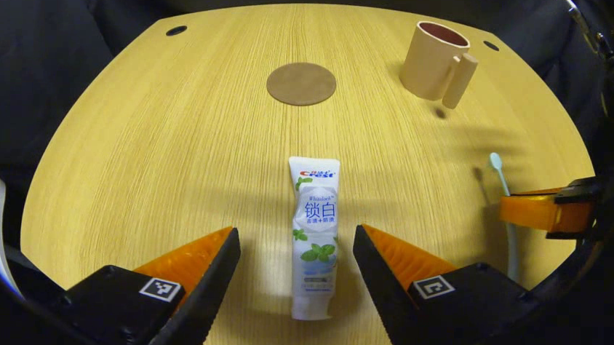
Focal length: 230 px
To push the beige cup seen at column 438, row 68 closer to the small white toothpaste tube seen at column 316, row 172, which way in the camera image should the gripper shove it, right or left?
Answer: Left
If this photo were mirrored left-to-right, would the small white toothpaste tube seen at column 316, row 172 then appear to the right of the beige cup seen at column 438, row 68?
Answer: Yes
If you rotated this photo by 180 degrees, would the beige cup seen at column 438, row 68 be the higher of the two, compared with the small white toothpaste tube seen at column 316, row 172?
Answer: No
